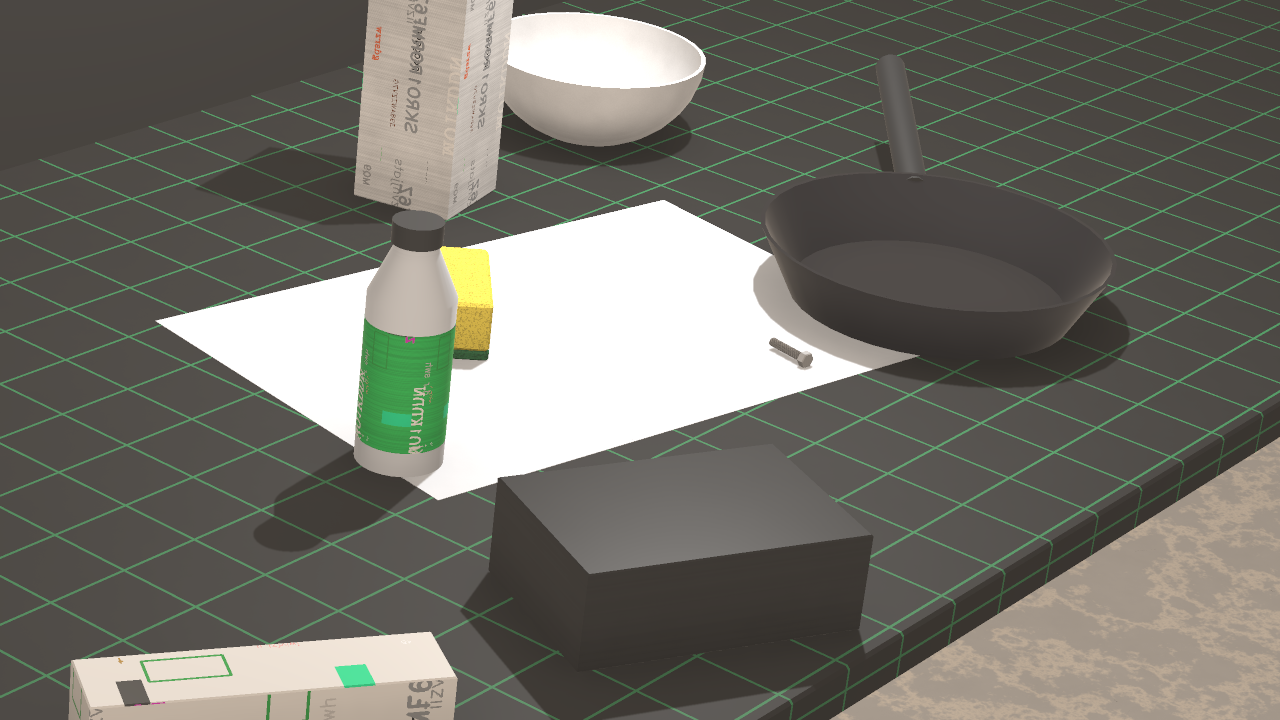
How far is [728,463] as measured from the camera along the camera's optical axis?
71.29 inches

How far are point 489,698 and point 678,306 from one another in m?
0.537

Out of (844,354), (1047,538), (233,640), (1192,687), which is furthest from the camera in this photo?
(1192,687)

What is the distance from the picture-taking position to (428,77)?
2.209m

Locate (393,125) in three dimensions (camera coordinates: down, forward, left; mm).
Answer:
(-160, 2234, 169)

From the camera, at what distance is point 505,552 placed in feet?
5.794

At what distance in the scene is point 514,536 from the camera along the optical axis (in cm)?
175.3

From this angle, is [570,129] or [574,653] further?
[570,129]

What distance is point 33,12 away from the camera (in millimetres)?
2356

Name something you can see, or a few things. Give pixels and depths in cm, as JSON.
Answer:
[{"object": "bottle", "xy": [407, 352], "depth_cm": 184.8}, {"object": "pan", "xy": [932, 253], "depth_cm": 227.2}]

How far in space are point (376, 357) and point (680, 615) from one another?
0.261 m

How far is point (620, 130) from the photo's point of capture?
2.368 meters

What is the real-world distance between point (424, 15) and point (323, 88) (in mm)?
278

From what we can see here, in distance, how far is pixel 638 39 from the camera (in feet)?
8.139

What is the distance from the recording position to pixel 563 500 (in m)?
1.748

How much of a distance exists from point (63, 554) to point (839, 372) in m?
0.554

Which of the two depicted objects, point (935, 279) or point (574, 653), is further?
point (935, 279)

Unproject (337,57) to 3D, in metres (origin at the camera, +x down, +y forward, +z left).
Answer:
(-0.246, 2.652, 0.246)
